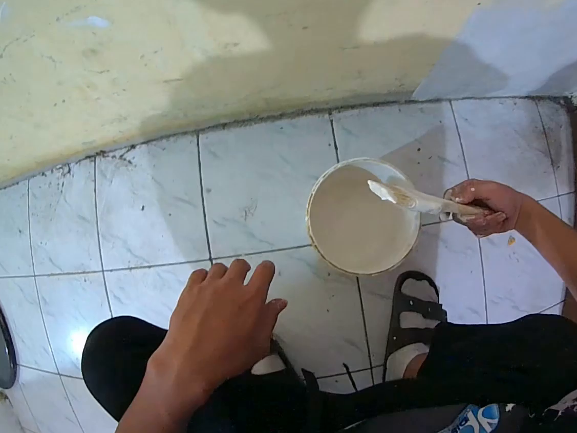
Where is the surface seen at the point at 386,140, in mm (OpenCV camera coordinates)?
(213, -166, 653)

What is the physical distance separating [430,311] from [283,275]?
12.56 inches

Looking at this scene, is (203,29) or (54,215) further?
(54,215)

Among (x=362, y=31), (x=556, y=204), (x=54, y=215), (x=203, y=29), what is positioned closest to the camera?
(x=203, y=29)

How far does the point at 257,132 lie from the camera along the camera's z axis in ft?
2.200

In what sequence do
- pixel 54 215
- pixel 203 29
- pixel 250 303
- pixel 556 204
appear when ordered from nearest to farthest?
pixel 250 303, pixel 203 29, pixel 556 204, pixel 54 215

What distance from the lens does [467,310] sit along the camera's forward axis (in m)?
0.635

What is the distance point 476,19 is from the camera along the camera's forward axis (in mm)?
329

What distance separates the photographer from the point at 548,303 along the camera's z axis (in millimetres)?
595

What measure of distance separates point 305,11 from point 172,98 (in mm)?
304

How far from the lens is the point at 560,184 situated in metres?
0.624

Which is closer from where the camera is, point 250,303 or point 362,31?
point 250,303

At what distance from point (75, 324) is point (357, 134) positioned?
87.5 centimetres

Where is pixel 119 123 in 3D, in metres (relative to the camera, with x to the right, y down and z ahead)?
(-0.353, -0.182, 0.560)

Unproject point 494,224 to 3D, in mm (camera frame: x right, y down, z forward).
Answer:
(275, 14, 358)

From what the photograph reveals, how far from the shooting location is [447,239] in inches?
25.24

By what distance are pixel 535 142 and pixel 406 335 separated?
61.7 centimetres

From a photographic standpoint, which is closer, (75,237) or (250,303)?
(250,303)

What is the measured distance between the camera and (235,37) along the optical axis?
36.2cm

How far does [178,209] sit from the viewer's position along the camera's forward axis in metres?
0.676

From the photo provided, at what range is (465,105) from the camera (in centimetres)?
65.9

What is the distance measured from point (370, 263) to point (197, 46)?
0.492 meters

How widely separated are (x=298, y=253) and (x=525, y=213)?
0.443 metres
